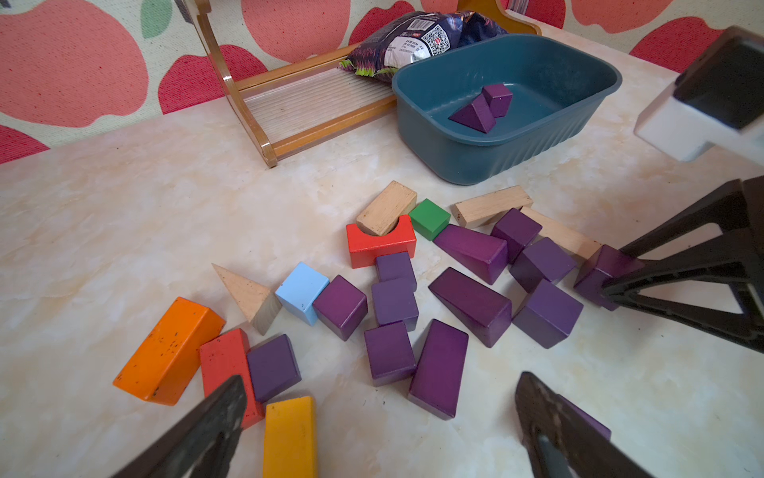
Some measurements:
In this wrist-camera image, is the green cube seen at <428, 216> closer to the camera than the orange block seen at <155, 377> or farther from it?
[A] closer [B] farther
Answer: B
Direction check: does moving the light blue block seen at <306, 283> to the green cube seen at <428, 216> mean going left or right in the image?
[A] right [B] left
Answer: A
which way does the orange block seen at <155, 377> need to move to get to the purple brick seen at <478, 306>? left or right?
[A] right [B] left
Answer: A
Is the purple brick seen at <478, 306> thinner than 70 mm in width?
[A] Yes [B] No
Answer: A
